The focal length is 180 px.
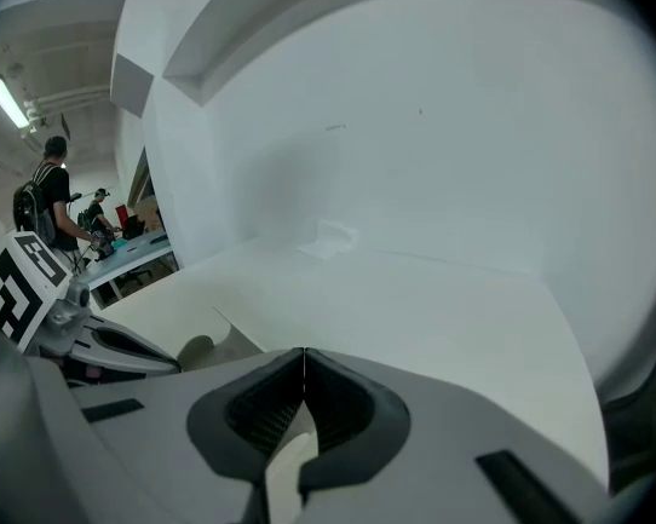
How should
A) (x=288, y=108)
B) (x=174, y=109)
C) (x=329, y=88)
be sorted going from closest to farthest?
(x=329, y=88), (x=288, y=108), (x=174, y=109)

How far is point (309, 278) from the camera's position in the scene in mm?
348

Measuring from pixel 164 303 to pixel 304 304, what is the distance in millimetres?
306

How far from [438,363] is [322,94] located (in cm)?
51.1

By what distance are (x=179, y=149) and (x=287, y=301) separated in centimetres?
72.3

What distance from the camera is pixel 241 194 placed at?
1.953ft

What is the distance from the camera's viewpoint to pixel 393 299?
10.63 inches

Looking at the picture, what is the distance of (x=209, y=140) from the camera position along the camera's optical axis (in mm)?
568

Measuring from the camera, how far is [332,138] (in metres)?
0.35

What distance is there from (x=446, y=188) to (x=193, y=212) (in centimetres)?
81.3

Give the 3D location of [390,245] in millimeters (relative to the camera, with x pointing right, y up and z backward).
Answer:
(138, 37, -396)

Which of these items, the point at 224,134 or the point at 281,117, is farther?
the point at 224,134

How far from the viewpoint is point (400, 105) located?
0.26 metres

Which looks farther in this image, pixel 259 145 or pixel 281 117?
pixel 259 145

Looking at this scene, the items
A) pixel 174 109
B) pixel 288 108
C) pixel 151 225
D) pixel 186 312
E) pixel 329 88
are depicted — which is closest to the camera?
pixel 186 312

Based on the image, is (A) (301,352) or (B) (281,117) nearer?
(A) (301,352)

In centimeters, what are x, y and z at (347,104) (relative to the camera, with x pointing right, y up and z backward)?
(4.8, 32.1, -30.4)

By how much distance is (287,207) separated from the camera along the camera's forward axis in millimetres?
508

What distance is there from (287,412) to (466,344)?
0.21 meters

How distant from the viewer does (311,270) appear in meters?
0.38

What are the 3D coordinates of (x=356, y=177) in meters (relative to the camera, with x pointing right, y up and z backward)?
(0.063, 0.181, -0.370)

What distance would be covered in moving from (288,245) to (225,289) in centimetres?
23.1

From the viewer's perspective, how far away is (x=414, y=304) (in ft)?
0.83
